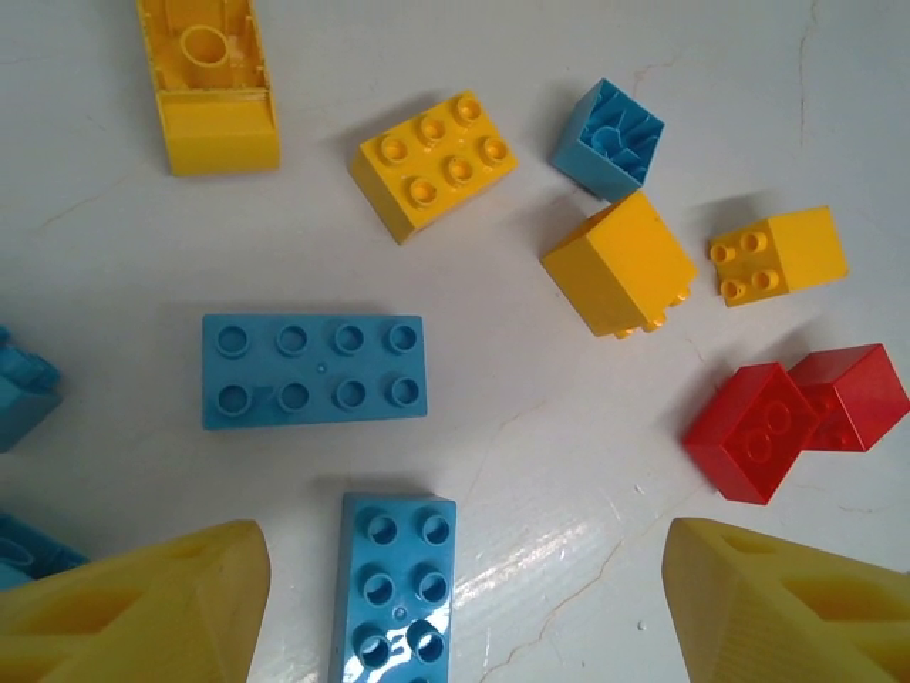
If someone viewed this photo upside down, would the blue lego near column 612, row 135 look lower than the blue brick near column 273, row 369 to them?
Yes.

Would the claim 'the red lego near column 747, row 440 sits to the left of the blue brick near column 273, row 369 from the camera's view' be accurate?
No.

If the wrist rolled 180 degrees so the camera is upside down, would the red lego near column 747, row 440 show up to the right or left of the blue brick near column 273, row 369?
Left.

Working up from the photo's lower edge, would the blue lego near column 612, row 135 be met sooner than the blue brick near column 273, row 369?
No.

